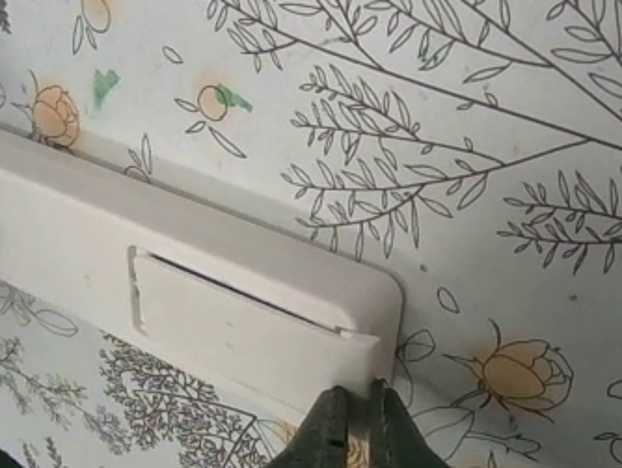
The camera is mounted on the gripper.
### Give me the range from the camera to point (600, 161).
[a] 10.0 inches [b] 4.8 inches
b

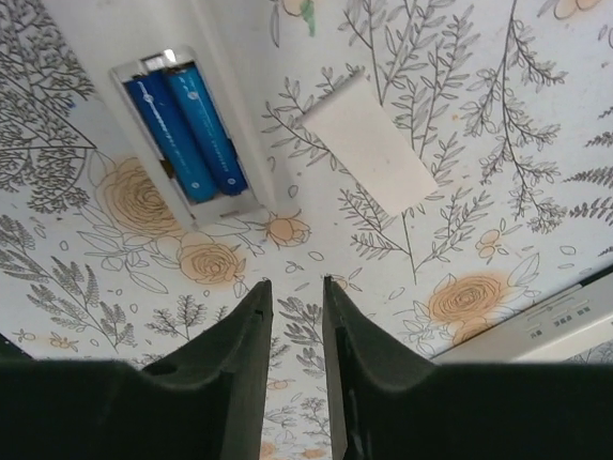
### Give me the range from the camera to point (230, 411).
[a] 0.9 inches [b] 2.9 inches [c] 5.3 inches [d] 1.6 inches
b

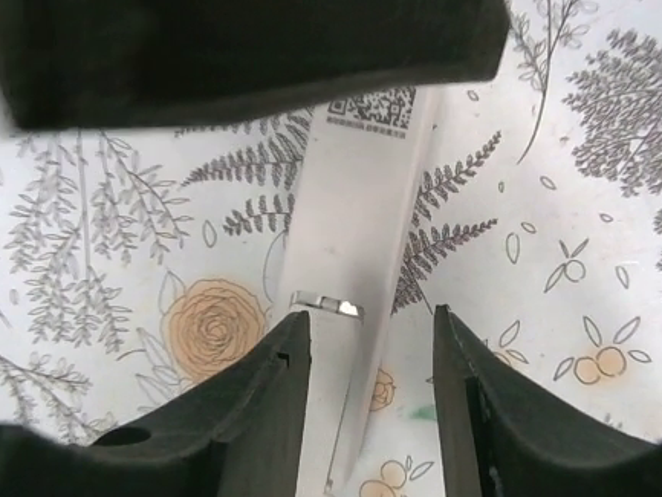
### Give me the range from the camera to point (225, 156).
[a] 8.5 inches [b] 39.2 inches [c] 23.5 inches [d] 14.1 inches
a

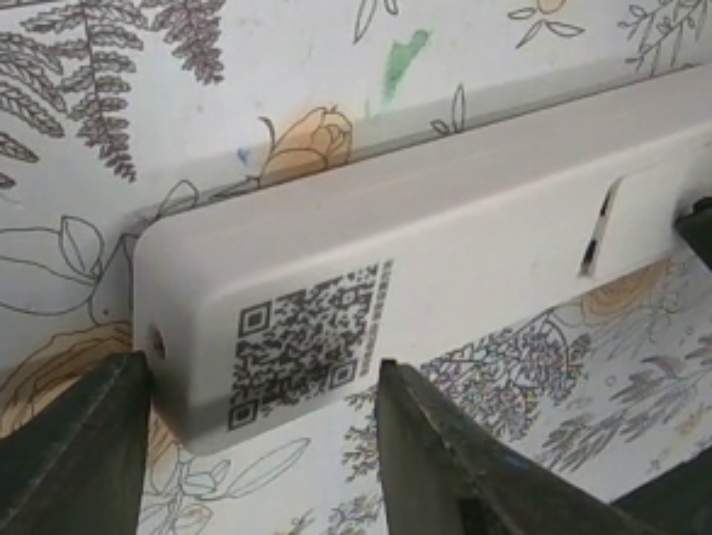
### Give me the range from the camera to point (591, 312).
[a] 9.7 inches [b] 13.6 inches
a

